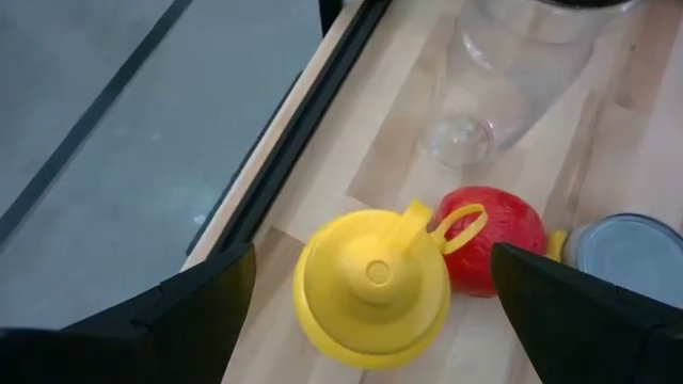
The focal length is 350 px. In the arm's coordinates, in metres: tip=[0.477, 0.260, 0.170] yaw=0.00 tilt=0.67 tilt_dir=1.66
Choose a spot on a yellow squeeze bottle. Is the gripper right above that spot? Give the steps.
Yellow squeeze bottle: pixel (371, 287)
Spot straight below the gripper: (376, 255)
Gap right in the picture ≈ -0.002 m
Gap up in the picture ≈ -0.010 m
Picture right, in the arm's axes = (cos(yaw), sin(yaw)) = (cos(0.00), sin(0.00)) = (1.000, 0.000)
Picture up, in the arm's axes = (-sin(yaw), cos(yaw)) = (0.000, 1.000)
Move = gap right × picture right + gap up × picture up = -0.002 × (1.000, 0.000) + (-0.010) × (0.000, 1.000) = (-0.002, -0.010) m
New position = tip + move = (0.477, 0.260) + (-0.002, -0.010) = (0.475, 0.250) m
Length of the move = √((-0.002)² + (-0.010)²) = 0.010 m
Lined up (within 0.02 m)? 0.010 < 0.02, so yes
